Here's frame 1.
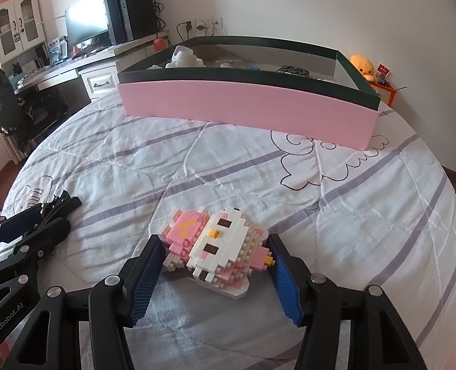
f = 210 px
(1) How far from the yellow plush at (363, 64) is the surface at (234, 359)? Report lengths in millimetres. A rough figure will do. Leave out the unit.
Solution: 1231
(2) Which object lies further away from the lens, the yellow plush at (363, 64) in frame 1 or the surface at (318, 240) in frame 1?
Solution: yellow plush at (363, 64) in frame 1
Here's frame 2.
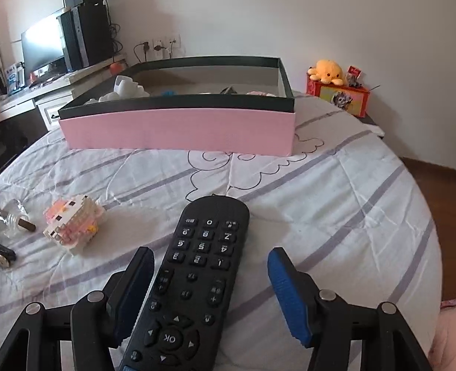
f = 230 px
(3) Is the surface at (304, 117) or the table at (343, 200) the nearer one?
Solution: table at (343, 200)
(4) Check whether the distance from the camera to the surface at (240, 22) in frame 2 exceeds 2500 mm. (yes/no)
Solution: No.
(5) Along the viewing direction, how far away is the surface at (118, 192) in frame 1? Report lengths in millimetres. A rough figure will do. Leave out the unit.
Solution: 144
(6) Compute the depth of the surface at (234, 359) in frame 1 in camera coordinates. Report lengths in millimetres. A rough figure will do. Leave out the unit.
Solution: 73
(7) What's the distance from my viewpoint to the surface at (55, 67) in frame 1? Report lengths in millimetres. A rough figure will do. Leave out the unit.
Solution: 1042
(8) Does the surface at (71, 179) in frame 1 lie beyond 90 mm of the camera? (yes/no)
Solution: Yes.
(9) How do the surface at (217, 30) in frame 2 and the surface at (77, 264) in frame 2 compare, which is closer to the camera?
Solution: surface at (77, 264) in frame 2
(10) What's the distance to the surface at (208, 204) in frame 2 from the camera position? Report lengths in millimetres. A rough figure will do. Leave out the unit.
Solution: 150
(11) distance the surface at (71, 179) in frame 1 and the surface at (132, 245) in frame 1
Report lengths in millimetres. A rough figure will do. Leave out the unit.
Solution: 103
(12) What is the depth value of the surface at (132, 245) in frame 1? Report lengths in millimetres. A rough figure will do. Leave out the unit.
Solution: 115
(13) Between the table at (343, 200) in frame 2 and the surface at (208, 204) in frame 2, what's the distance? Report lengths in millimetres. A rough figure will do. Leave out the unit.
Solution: 105
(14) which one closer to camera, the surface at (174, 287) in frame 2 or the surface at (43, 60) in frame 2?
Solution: surface at (174, 287) in frame 2
